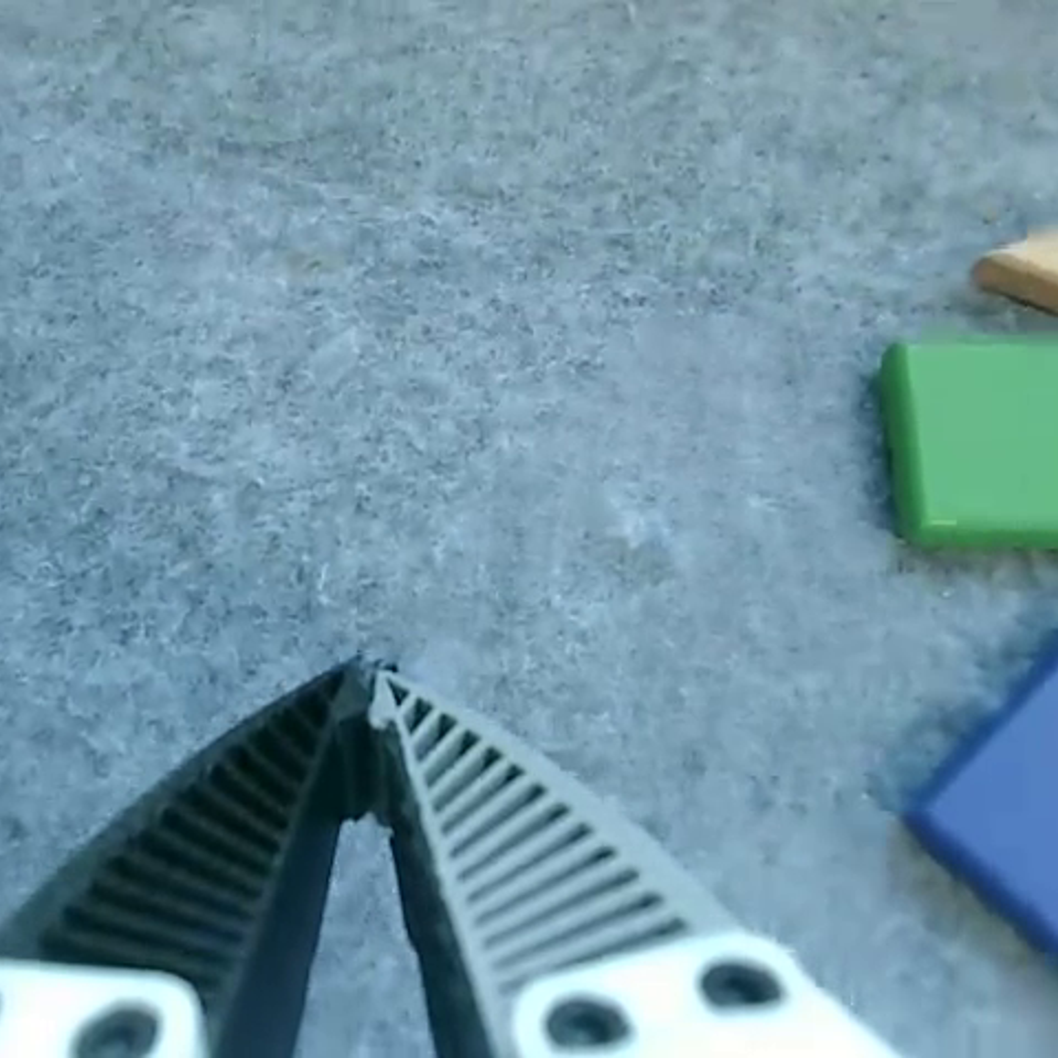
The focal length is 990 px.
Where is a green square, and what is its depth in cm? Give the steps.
Position in the image: (1012, 439)
Edges: (1005, 336), (1005, 547)
Size in the image = 547 - 336 = 211 px
True size ~ 3.5 cm
Depth = focal length * true size / size in the image = 990 * 3.5 / 211 = 16.4 cm
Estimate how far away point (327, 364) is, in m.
0.179
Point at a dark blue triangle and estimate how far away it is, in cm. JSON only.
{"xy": [1048, 799], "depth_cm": 13.7}
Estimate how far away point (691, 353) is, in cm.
17.4
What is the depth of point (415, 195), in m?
0.190
